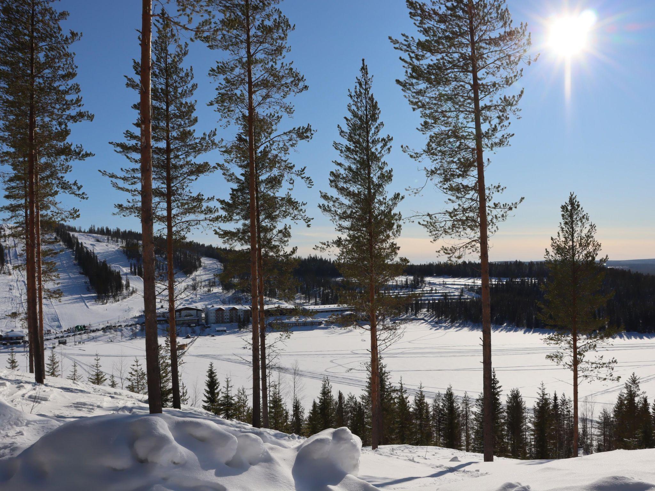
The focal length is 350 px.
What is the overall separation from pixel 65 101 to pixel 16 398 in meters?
8.58

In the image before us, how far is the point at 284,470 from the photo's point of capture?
414 cm

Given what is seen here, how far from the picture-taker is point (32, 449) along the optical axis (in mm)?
3707

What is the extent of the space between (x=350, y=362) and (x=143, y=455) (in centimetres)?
4920

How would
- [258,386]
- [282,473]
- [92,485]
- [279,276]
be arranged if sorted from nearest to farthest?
[92,485], [282,473], [258,386], [279,276]

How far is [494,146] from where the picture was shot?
29.0ft

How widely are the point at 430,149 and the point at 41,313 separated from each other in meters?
15.9

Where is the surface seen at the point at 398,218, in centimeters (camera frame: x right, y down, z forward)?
(228, -88, 1134)

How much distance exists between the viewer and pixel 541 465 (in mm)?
5168

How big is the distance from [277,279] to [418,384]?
113 feet

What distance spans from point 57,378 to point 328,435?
45.9 feet

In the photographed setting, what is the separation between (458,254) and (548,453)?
105 feet

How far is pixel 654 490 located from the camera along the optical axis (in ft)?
10.2

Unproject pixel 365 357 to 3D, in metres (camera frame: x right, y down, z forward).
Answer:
(5.80, 17.10, 53.84)

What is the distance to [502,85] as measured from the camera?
8734 millimetres

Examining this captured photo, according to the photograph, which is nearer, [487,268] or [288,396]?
[487,268]

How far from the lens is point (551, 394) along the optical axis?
40.1 metres

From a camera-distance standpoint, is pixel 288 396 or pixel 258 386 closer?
pixel 258 386

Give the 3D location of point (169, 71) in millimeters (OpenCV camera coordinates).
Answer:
(-5083, -5576, 11289)

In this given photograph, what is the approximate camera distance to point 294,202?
12.2 meters

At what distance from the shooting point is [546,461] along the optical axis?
729cm

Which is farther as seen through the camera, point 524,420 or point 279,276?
point 524,420

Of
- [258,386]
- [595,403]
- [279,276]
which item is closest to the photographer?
[258,386]
